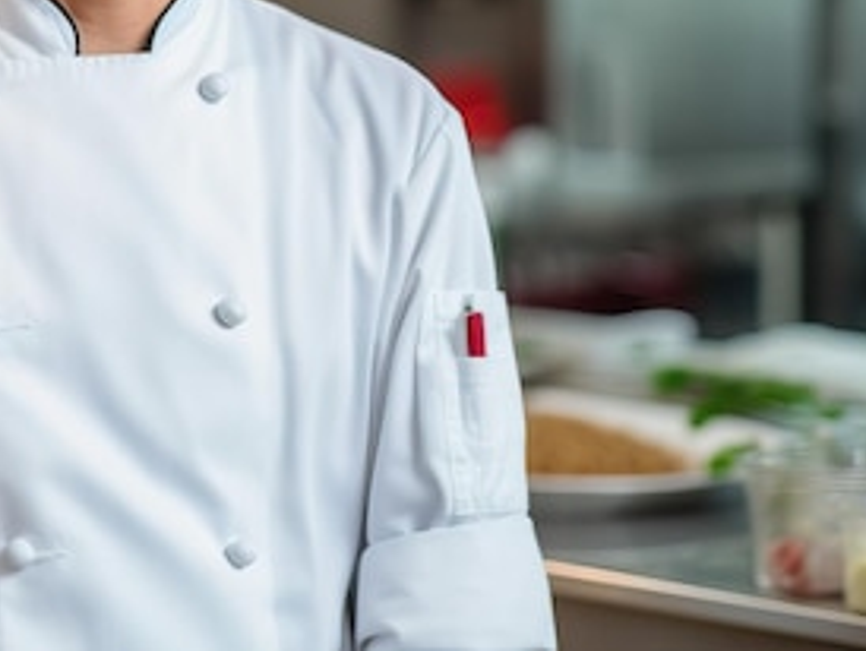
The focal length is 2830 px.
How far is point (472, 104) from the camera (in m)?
5.922
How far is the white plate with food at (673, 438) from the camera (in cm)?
277.7
